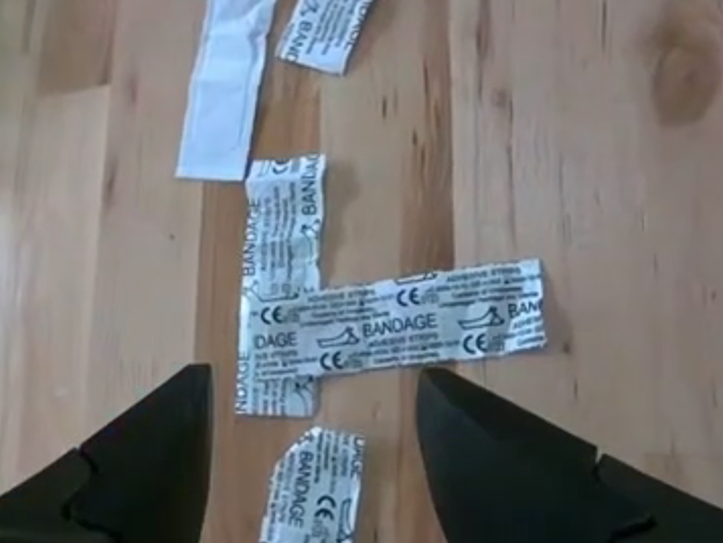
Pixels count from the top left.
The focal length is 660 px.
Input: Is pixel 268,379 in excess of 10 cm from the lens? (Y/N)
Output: Y
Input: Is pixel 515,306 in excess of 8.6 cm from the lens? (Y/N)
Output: Y
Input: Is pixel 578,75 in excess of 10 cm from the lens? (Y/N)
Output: Y
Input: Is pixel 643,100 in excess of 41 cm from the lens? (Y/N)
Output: N
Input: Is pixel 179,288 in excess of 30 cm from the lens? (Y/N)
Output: N
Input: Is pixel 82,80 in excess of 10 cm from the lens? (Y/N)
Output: Y
